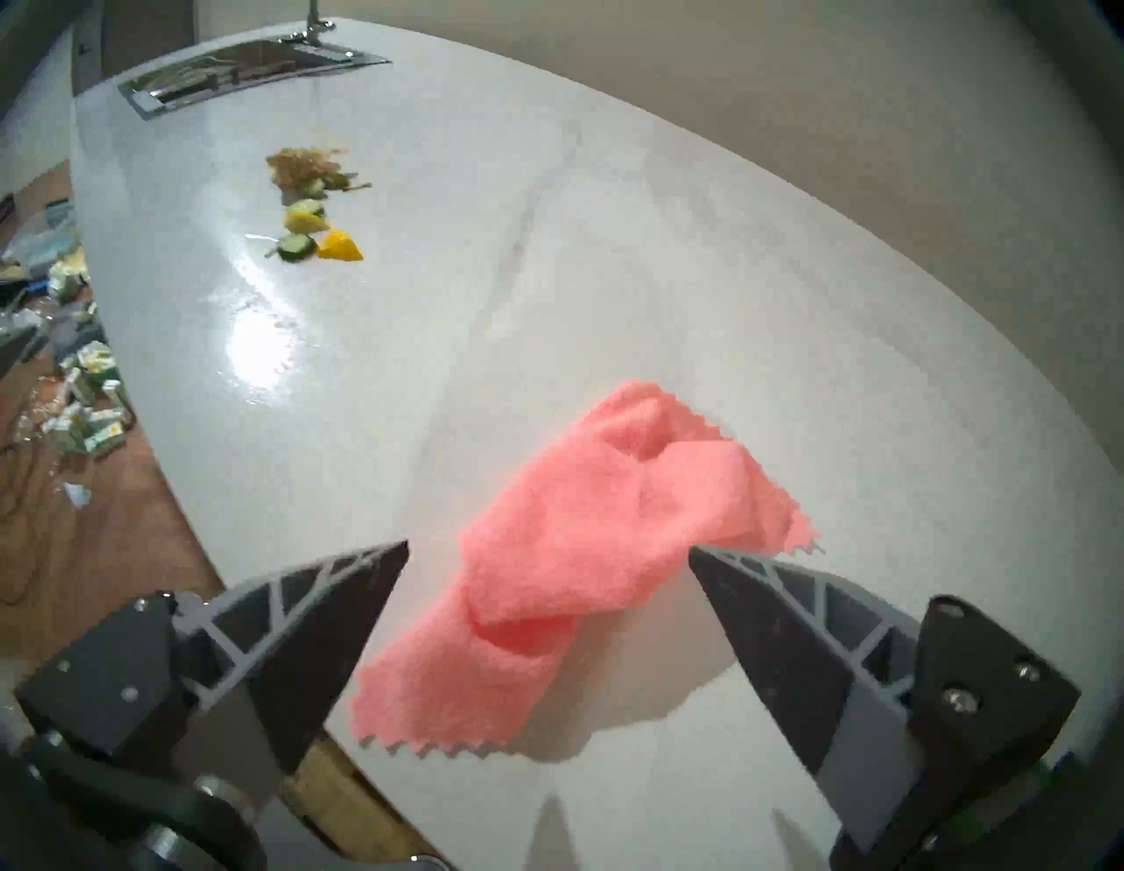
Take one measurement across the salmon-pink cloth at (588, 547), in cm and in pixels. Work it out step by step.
Real span ≈ 21.2 cm
Edge pixels: (353, 701), (743, 447)
Apparent span = √((743 − 353)² + (701 − 447)²) = 465 px
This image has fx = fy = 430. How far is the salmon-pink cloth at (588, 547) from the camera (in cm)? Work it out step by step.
Depth = focal length × real span ÷ apparent span = 430 × 21.2 ÷ 465 = 19.6 cm
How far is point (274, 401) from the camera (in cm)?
22.1
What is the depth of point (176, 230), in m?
0.290
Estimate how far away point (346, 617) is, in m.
0.081
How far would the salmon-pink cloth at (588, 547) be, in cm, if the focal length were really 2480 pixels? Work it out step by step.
Depth = focal length × real span ÷ apparent span = 2480 × 21.2 ÷ 465 = 113.1 cm
